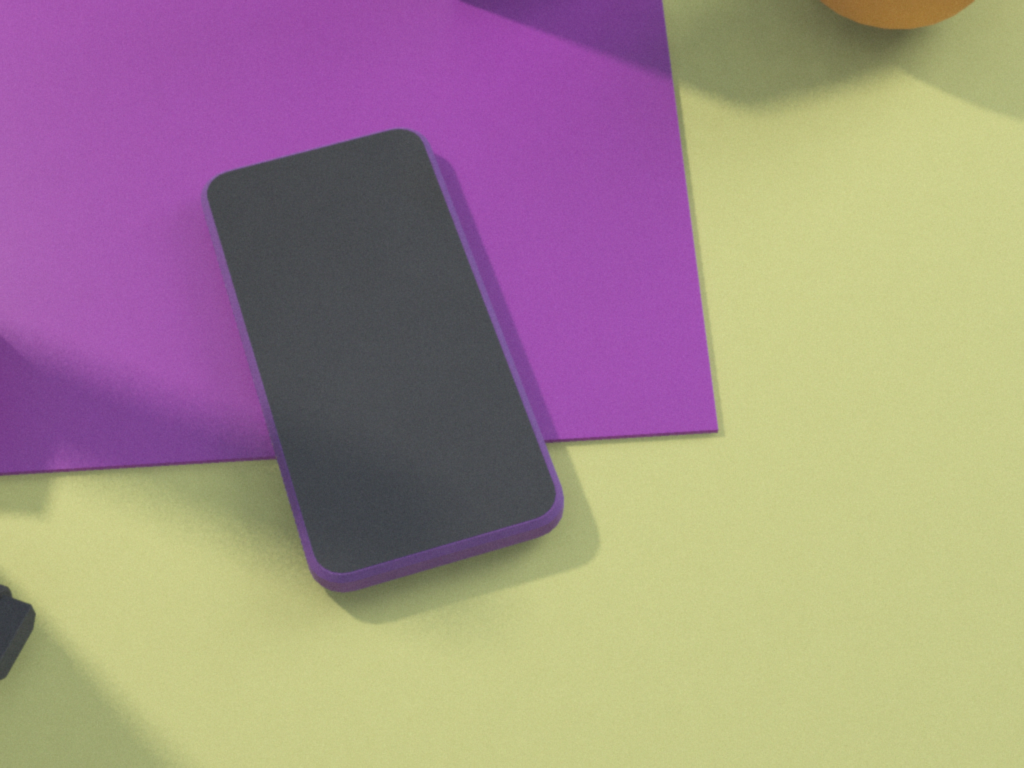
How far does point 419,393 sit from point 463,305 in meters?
0.031

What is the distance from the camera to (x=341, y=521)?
0.523m

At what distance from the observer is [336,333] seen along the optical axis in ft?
1.822

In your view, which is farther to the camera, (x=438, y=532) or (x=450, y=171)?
(x=450, y=171)

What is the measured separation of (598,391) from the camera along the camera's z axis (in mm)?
553

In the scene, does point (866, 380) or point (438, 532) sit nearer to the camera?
point (438, 532)

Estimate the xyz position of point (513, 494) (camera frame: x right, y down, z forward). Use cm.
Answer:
(0.0, 2.8, 52.6)

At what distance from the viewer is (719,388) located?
0.554 meters

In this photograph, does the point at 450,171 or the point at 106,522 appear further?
the point at 450,171

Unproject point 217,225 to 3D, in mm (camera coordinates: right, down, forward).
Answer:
(-83, -45, 577)

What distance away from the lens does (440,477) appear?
529mm

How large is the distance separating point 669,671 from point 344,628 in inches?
3.25

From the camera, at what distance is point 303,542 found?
521mm

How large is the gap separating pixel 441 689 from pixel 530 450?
68mm

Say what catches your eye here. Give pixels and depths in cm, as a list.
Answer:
- phone [378,361]: 55.0 cm

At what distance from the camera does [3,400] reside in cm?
55.6

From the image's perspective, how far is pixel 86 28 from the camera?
632 millimetres

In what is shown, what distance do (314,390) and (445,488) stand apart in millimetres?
47
